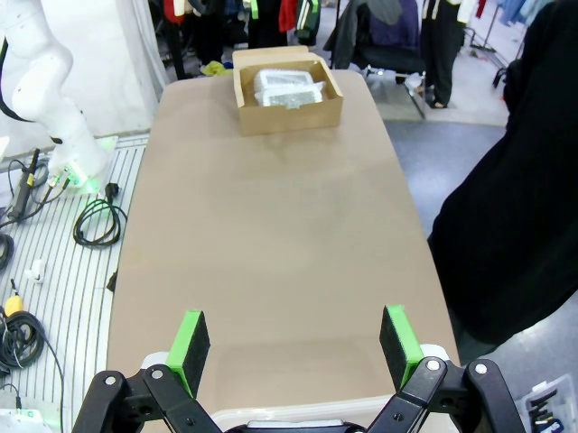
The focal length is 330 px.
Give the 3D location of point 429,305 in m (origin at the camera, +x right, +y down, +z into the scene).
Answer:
(0.245, 0.144, 0.532)

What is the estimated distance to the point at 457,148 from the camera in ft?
6.861

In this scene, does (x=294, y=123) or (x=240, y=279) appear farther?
(x=294, y=123)

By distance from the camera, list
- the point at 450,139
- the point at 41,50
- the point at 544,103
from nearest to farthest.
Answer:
1. the point at 544,103
2. the point at 41,50
3. the point at 450,139

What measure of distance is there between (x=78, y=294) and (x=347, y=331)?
0.626 meters

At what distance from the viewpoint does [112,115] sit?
186.8 centimetres

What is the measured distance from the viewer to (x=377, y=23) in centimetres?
197.5

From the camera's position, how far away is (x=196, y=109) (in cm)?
82.4

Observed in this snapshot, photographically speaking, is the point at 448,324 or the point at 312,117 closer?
the point at 448,324

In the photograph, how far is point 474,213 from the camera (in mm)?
582

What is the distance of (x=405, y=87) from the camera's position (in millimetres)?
2438

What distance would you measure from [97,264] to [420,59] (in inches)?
87.59

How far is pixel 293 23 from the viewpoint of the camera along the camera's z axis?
1576 mm

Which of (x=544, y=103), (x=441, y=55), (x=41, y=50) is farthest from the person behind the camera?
(x=441, y=55)

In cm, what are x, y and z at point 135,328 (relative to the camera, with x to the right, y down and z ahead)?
(-26.5, 18.2, 50.7)

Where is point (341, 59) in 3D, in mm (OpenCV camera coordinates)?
(358, -1126, 2048)

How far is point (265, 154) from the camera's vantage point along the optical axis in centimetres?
72.6

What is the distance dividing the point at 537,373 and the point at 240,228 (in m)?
1.688

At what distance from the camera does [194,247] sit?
598 mm

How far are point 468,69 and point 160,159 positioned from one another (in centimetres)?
334.1

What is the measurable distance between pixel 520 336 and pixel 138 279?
68.25 inches

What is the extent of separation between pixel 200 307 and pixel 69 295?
0.413 metres

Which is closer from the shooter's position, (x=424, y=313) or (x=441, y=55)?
(x=424, y=313)
